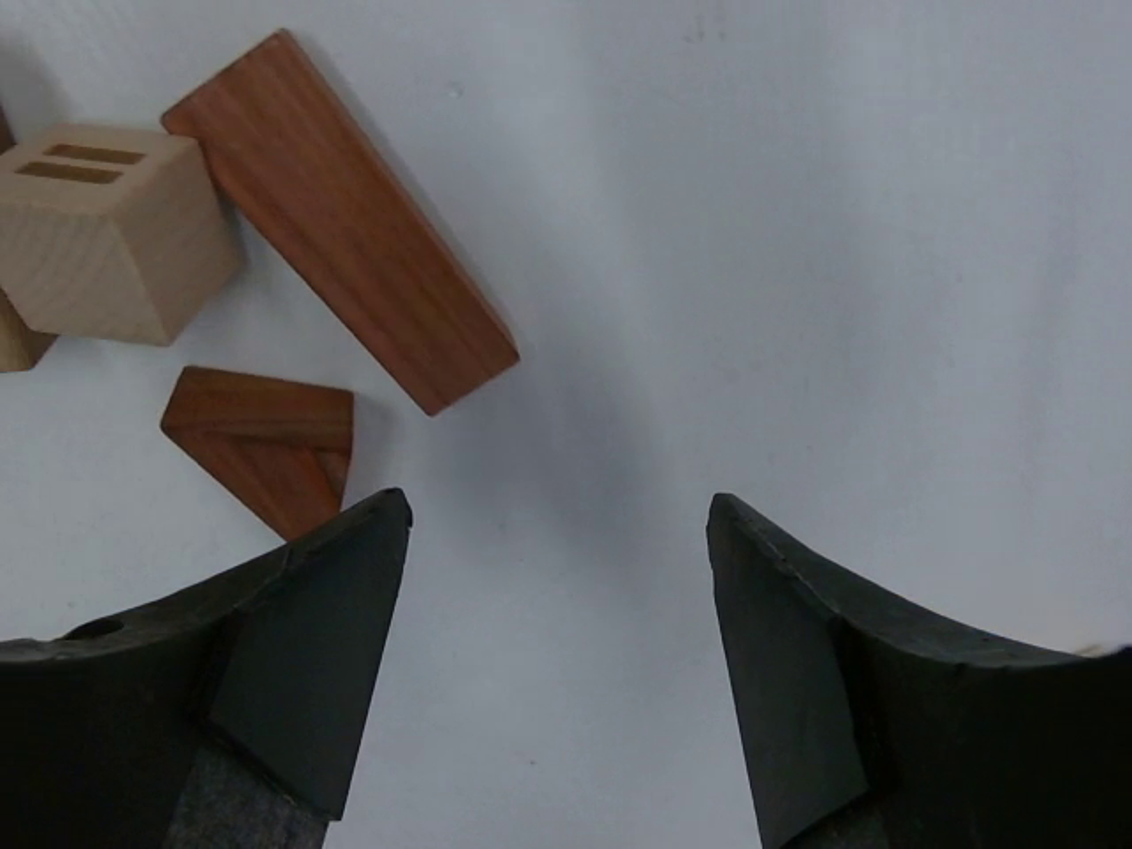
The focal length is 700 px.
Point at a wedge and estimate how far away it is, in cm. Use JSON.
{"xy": [267, 432], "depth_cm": 16.5}
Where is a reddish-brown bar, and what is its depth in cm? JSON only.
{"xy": [336, 213], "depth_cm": 15.3}
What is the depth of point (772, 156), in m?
0.19
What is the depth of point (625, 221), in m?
0.18
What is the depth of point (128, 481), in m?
0.19
